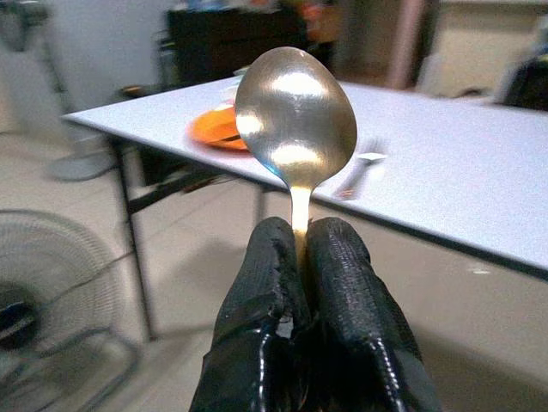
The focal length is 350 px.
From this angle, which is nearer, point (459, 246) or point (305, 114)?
point (305, 114)

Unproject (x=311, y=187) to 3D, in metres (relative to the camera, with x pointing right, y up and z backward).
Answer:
(0.013, 0.006, -0.120)

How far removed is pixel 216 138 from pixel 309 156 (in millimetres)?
454

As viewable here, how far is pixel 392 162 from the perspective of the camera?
0.51m

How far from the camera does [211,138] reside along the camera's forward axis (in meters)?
0.54

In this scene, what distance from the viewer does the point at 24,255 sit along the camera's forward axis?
0.73m

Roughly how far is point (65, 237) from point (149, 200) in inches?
7.83

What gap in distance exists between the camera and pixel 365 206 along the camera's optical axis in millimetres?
405

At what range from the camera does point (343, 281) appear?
0.07m

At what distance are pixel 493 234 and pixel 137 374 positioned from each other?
903 mm

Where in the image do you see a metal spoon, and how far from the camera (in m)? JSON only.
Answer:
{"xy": [294, 120], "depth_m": 0.121}

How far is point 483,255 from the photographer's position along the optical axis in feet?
1.12

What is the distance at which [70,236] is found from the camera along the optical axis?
2.541 ft

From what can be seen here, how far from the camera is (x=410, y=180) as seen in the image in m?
0.47

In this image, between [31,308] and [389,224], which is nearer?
[389,224]

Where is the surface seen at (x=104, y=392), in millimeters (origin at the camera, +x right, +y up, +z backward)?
(-416, -457, -858)

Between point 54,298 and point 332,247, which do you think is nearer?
point 332,247

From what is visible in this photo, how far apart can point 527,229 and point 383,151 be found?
228mm
